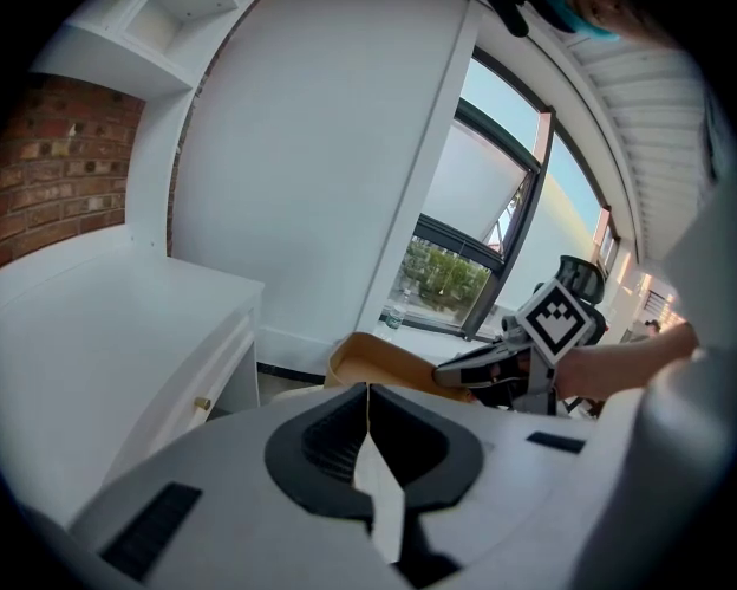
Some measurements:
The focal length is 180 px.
- Please report the distance between the lens and the container seen at (x=376, y=354). (in inches) Round it. Tell me briefly.
- Estimated at 9 inches.
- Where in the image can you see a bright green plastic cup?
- I don't see the bright green plastic cup anywhere in the frame.
- What's the range from the camera to point (x=267, y=244) in inches? Round it. Tell me briefly.
- Point (x=267, y=244) sits about 27 inches away.
